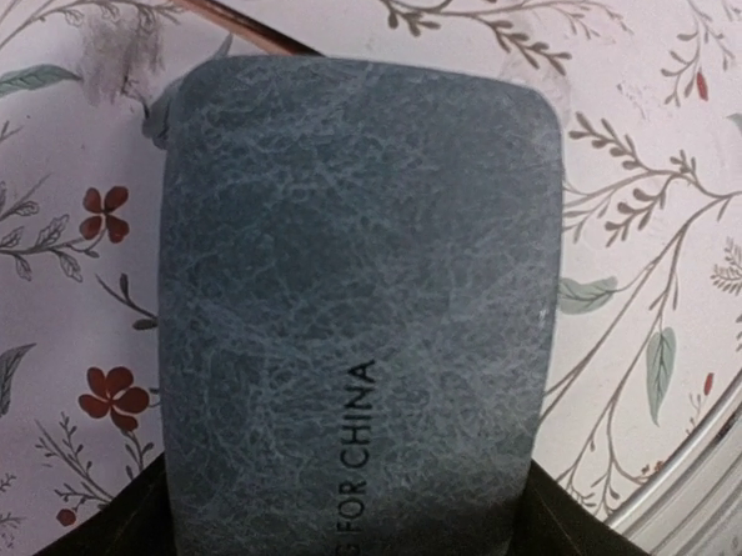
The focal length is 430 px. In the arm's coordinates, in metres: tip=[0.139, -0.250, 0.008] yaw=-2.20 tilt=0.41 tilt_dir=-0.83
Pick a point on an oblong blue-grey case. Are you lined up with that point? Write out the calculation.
Oblong blue-grey case: pixel (362, 211)
Going straight down, the gripper lands at: (340, 465)
Gap right in the picture: about 0.001 m
Gap up in the picture: about 0.059 m
Picture right, in the arm's axes = (cos(yaw), sin(yaw)) = (cos(-2.20), sin(-2.20)) = (-0.589, -0.808)
Picture up, in the arm's axes = (-sin(yaw), cos(yaw)) = (0.808, -0.589)
Move = gap right * picture right + gap up * picture up = 0.001 * (-0.589, -0.808) + 0.059 * (0.808, -0.589) = (0.047, -0.036) m
Target = tip + move = (0.139, -0.250) + (0.047, -0.036) = (0.186, -0.286) m
Distance to move = sqrt(0.047^2 + (-0.036)^2) = 0.059 m
Lined up (within 0.02 m)? 0.059 >= 0.02, so no
